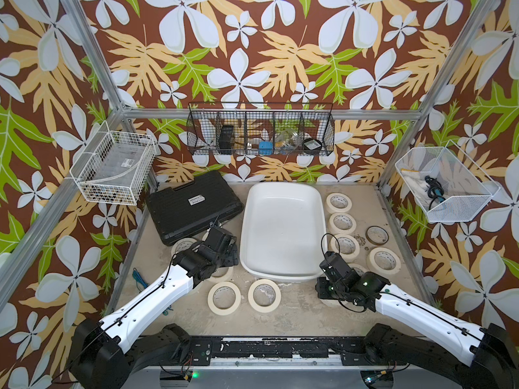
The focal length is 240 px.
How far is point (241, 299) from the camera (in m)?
0.846
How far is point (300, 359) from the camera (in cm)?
74.3
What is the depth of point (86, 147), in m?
0.761
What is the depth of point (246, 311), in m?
0.838
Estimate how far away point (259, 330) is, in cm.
80.4
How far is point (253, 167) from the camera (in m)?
1.201
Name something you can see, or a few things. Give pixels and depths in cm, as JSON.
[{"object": "aluminium frame", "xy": [135, 209], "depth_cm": 110.2}, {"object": "white wire basket", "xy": [115, 167], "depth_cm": 80.2}, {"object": "black wire basket", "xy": [222, 129], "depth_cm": 99.5}, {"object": "black plastic tool case", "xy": [208, 201], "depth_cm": 106.8}, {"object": "black base rail", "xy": [208, 349], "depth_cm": 75.5}]
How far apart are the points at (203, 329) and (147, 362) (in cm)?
28.7
